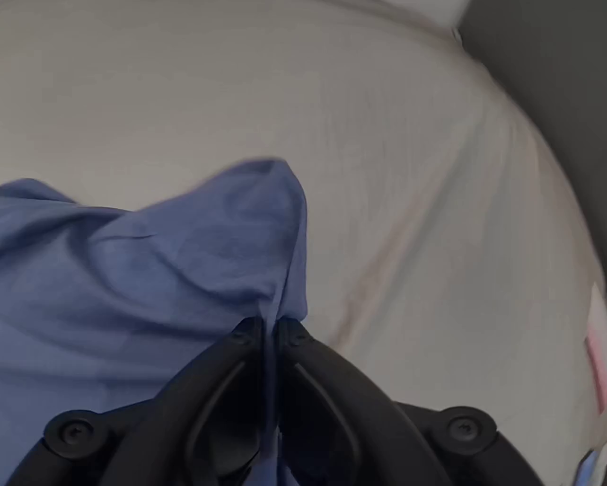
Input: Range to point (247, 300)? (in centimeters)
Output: 13.8 cm from the camera.
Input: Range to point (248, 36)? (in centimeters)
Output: 27.0 cm from the camera.
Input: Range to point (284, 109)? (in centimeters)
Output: 22.3 cm from the camera.
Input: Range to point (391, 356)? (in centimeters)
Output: 16.4 cm from the camera.
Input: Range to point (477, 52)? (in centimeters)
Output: 66.2 cm from the camera.
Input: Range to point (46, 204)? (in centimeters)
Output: 11.5 cm from the camera.
